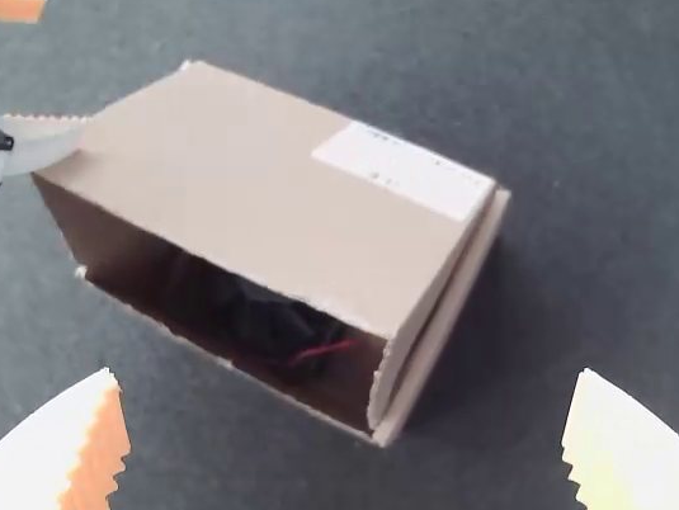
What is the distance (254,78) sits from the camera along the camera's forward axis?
43.6 centimetres

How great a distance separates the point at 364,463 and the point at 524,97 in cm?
23.7

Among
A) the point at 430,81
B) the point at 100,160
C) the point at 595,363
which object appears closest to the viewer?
the point at 100,160

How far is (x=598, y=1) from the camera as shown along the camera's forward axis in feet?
1.340

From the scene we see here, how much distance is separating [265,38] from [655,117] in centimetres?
25.7

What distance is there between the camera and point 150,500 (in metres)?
0.394

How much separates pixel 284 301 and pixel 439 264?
14.8cm

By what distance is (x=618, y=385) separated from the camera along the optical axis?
363mm

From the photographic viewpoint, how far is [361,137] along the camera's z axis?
0.316m

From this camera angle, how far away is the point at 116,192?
0.266 meters

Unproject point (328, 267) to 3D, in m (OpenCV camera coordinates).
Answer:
(-0.004, 0.004, 0.249)

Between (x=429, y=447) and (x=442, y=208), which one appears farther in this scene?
(x=429, y=447)

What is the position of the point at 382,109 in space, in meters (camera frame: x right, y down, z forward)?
(0.026, -0.088, 0.417)

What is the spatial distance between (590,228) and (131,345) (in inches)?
11.23

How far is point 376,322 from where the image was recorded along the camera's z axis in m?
0.232

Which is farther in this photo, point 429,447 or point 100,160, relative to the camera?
point 429,447

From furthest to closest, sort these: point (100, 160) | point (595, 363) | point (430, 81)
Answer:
point (430, 81)
point (595, 363)
point (100, 160)

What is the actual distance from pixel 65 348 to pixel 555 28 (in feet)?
1.245

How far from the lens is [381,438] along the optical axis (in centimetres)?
31.2

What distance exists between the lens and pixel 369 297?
24.0 cm

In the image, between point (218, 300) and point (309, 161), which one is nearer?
point (309, 161)

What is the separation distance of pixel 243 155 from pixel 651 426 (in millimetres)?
214

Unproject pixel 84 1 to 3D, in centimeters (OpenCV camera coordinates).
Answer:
(-19.8, -20.0, 47.7)
